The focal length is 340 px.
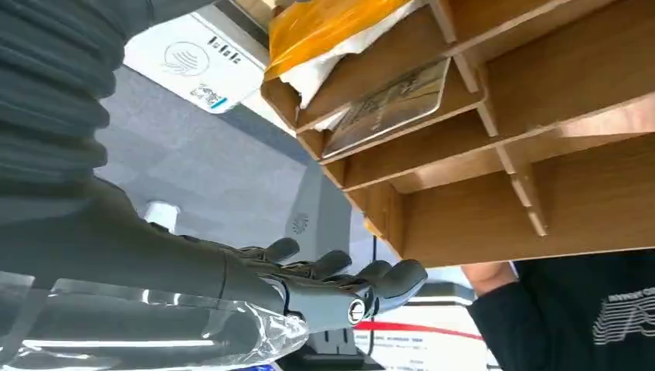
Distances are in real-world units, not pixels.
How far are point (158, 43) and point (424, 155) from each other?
184mm

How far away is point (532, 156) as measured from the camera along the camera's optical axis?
0.216 metres

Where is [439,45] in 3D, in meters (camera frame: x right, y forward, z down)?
(0.049, 0.146, -0.063)

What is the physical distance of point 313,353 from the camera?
1.089m

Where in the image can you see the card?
[387,109]

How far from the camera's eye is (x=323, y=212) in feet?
4.478

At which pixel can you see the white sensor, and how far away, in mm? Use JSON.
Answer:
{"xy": [197, 62], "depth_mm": 229}

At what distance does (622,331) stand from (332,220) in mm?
955

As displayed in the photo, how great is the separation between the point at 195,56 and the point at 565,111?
21.7 cm

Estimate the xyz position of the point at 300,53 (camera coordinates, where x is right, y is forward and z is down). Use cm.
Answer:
(-1.5, 17.8, -7.2)

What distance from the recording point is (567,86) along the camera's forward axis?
15.0 cm

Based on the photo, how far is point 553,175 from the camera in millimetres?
209

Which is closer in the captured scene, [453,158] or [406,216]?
[453,158]

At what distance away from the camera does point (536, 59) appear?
0.164 metres

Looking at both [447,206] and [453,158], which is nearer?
[453,158]

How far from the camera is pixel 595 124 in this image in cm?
18.9

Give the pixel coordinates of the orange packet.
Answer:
(325,26)

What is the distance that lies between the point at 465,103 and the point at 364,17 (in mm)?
62

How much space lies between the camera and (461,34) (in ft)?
0.460

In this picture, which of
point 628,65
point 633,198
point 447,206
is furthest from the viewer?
point 447,206
